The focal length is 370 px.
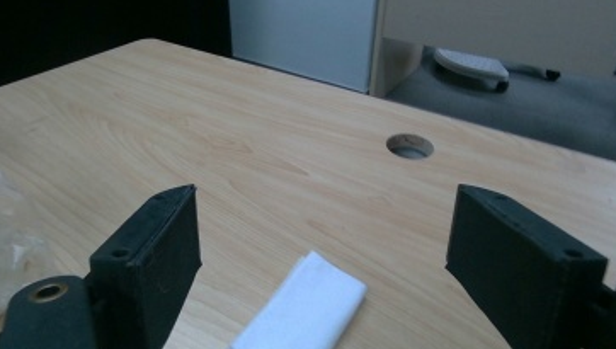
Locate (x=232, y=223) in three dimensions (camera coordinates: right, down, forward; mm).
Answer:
(-64, 41, 307)

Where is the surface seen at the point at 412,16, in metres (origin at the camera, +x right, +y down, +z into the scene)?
(0.380, -0.576, 1.375)

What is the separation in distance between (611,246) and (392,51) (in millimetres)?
1463

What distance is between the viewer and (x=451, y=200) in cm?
33.3

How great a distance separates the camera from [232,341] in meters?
0.221

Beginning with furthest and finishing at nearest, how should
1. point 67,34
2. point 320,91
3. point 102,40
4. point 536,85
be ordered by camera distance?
point 536,85, point 102,40, point 67,34, point 320,91

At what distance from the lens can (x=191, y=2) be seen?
1.507 m

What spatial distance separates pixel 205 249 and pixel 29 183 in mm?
209

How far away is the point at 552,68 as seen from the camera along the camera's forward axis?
1228 millimetres

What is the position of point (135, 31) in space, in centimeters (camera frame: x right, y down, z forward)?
(-71.1, -58.9, 149.9)

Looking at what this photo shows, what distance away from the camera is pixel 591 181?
35.3 centimetres

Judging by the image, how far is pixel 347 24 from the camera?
1.512 metres

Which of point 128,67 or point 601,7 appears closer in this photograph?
point 128,67

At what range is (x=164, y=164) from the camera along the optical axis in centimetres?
37.3

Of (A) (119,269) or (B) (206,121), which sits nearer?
(A) (119,269)

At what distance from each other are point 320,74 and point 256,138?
4.437ft

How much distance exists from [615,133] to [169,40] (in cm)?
186.1

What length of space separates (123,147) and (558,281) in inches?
16.42

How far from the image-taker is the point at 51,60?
129.6 cm

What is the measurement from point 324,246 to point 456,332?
0.353 ft

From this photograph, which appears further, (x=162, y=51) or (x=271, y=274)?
(x=162, y=51)

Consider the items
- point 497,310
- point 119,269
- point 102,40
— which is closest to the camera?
point 119,269

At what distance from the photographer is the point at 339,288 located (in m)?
0.246
